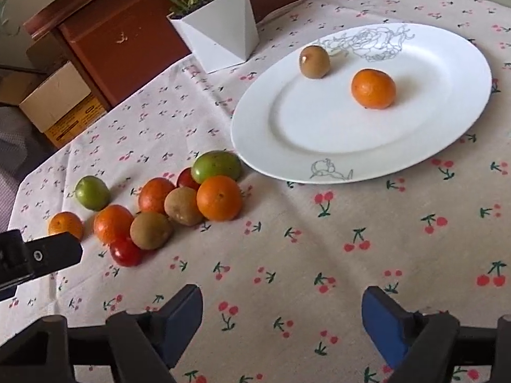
How much jaw opening does the brown fruit at column 315, row 61 require (centimeters)? Round it. Tell me briefly.
3 centimetres or so.
Which is further off, the green plant at column 220, row 26 or the white plate at column 264, row 123? Tell me briefly.
Probably the green plant.
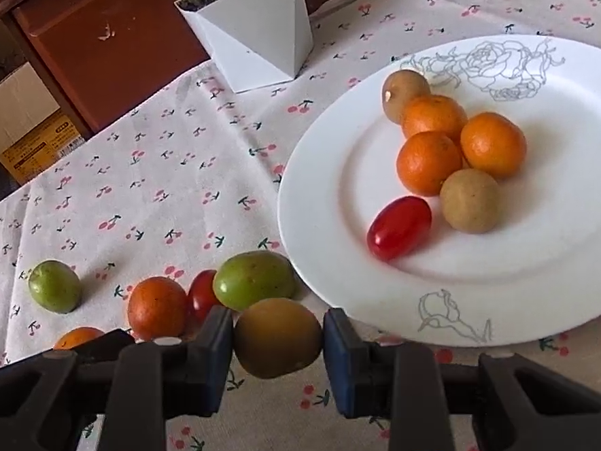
How much jaw opening does the red tomato at column 399, row 226 require (centimeters)? Round it. Tell me briefly.
3 centimetres or so.
Which is further off, the red tomato at column 399, row 226 or the brownish-green fruit at column 279, row 335? Tell me briefly.
Probably the red tomato.
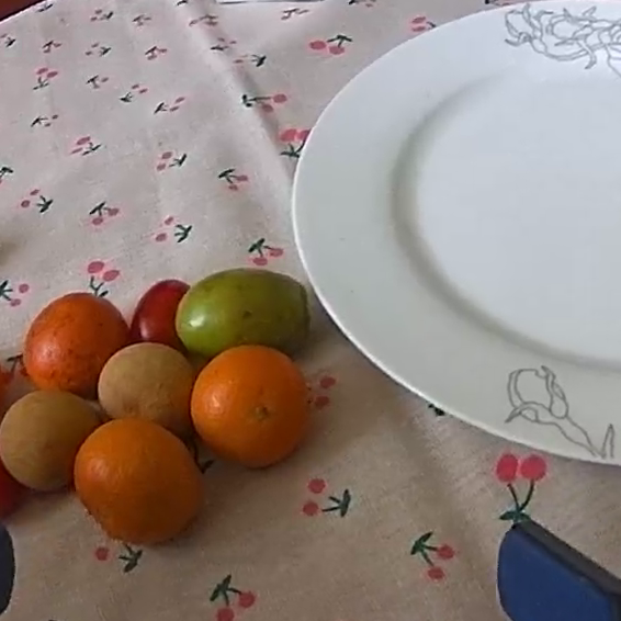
How much jaw opening does the oranges at column 248, row 404 require (centimeters)? Round it. Tell me briefly.
3 centimetres or so.
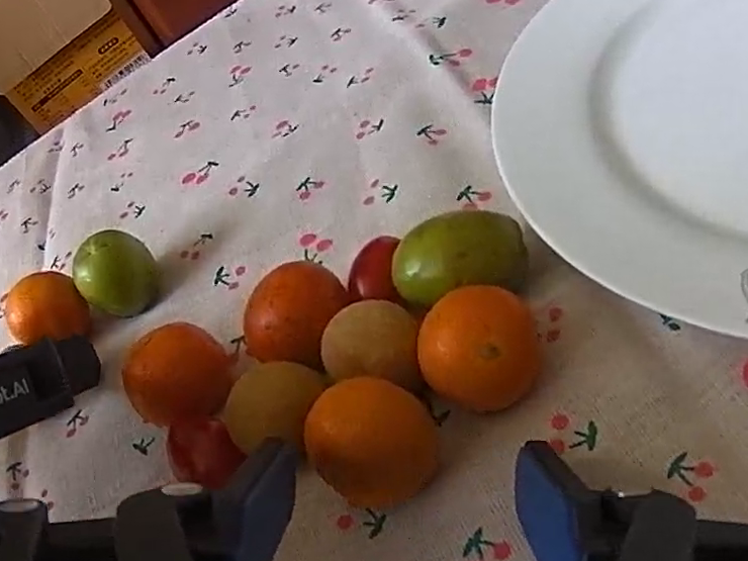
How much jaw opening does the orange at column 371, row 439 require (centimeters)? Round it. Tell me briefly.
3 centimetres or so.
